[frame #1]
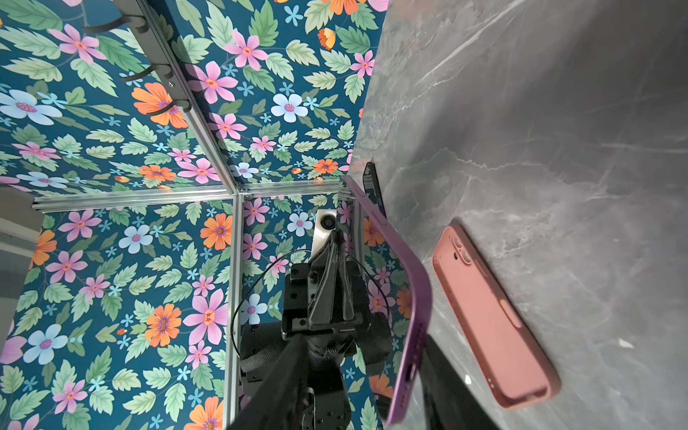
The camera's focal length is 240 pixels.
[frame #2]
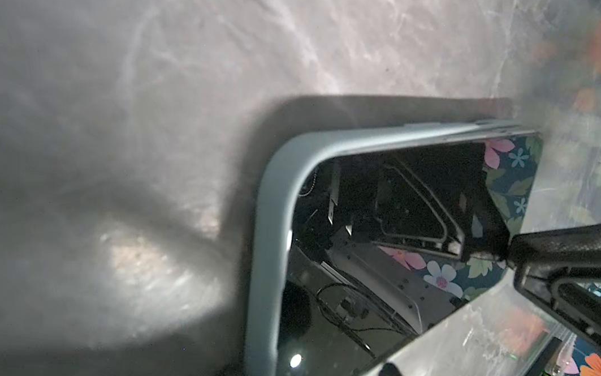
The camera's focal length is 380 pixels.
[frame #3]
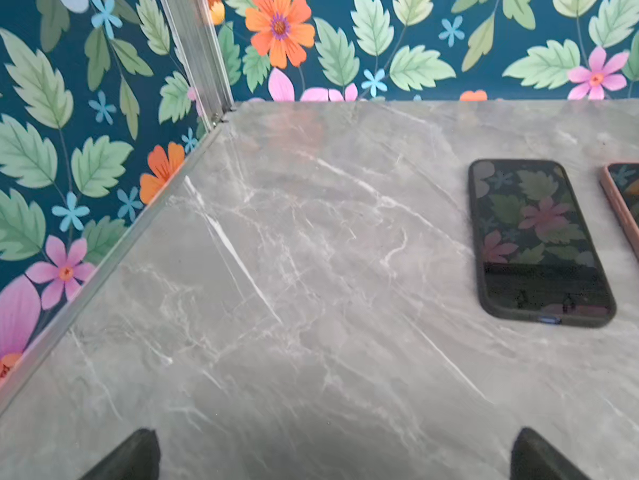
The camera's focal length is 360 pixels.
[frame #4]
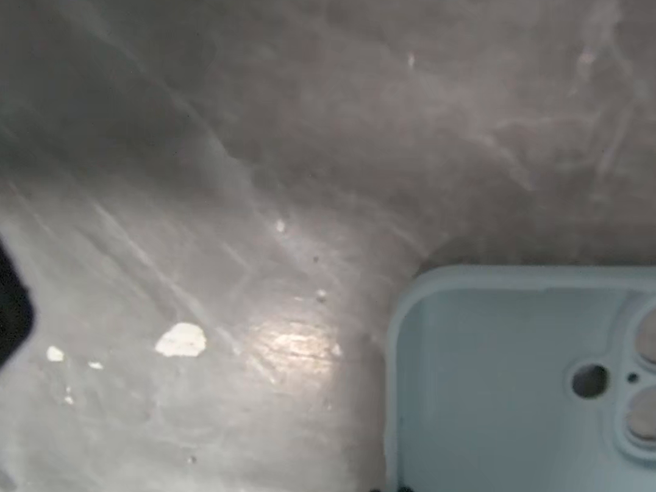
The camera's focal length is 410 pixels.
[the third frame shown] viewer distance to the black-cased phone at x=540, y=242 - 24.3 cm.
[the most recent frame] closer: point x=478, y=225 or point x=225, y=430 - Point x=478, y=225.
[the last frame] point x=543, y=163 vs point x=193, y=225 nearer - Point x=543, y=163.
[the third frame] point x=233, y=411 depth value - 19.9 cm.
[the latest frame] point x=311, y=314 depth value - 9.8 cm.
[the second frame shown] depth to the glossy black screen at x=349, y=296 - 10.5 cm.
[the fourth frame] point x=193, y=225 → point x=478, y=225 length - 6.5 cm.
